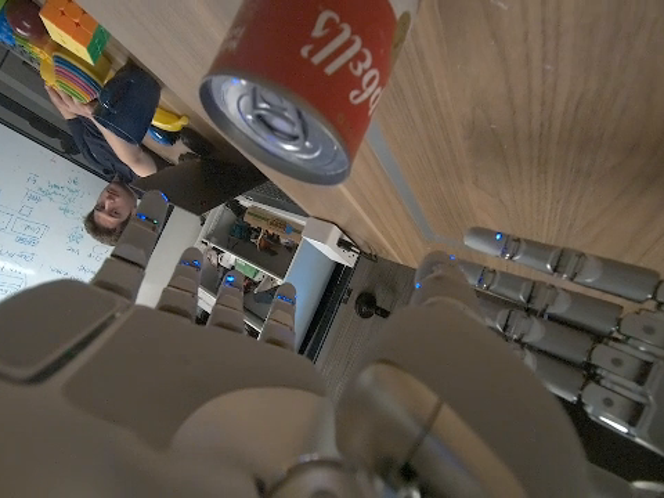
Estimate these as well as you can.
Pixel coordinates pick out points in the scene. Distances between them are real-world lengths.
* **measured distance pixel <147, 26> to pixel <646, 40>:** 35.0 cm
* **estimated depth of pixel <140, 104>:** 47.3 cm
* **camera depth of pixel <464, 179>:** 30.2 cm
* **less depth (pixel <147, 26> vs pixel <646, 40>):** Pixel <646, 40>
